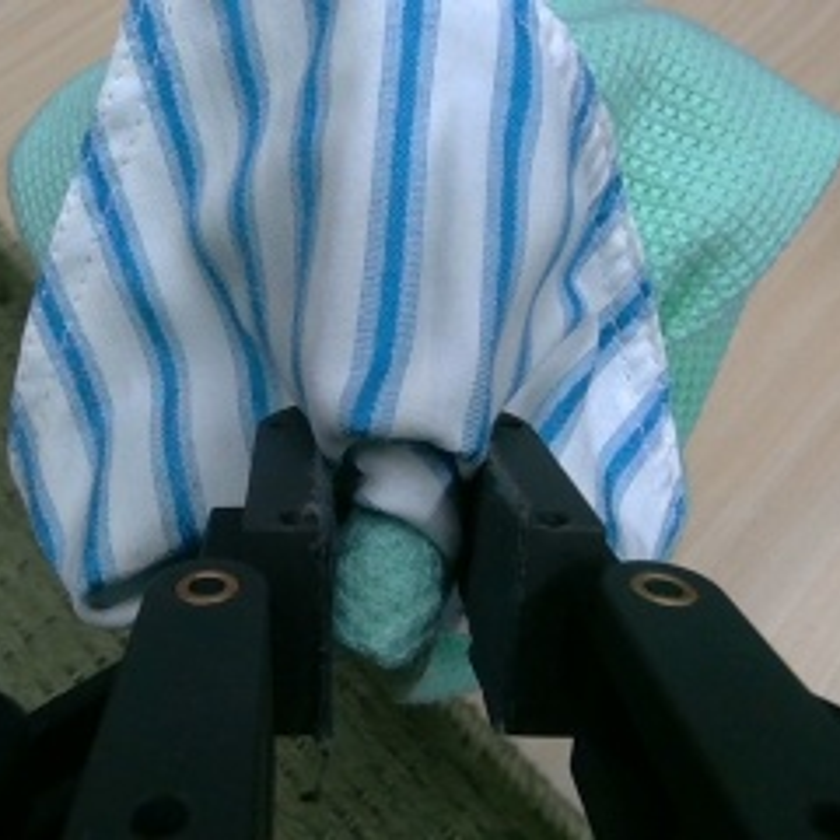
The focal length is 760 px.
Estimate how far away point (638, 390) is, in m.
0.101
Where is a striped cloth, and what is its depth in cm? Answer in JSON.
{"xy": [344, 250], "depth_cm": 8.4}
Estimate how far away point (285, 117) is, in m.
0.090
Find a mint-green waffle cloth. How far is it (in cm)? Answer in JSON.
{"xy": [733, 145], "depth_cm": 10.6}
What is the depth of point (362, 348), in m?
0.084
